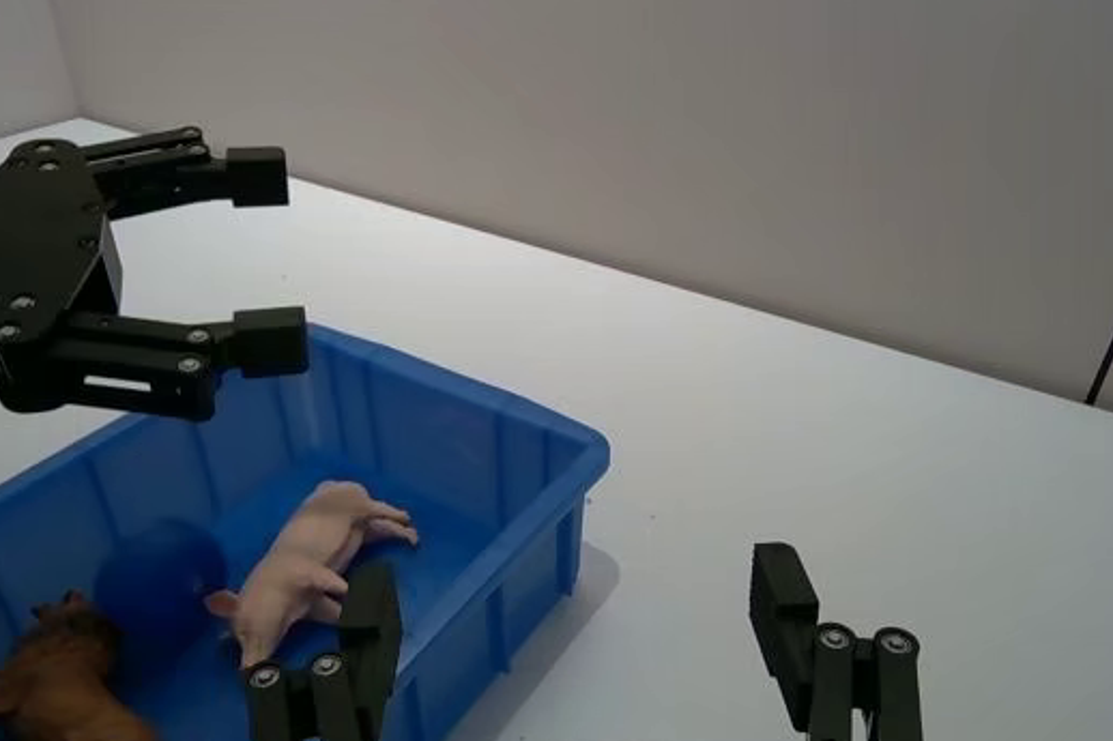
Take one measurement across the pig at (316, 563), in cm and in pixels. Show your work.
Actual size ≈ 8.3 cm
Endpoints: (237, 640), (379, 503)
Size in the image = √((379 − 237)² + (640 − 503)²) = 197 px
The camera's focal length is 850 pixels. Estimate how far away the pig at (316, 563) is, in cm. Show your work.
Depth = focal length × actual size / size in the image = 850 × 8.3 / 197 = 35.8 cm
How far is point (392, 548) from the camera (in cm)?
38.0
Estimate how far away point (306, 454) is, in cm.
42.7
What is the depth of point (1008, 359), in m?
0.51
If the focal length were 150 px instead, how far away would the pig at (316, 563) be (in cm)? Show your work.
Depth = focal length × actual size / size in the image = 150 × 8.3 / 197 = 6.3 cm
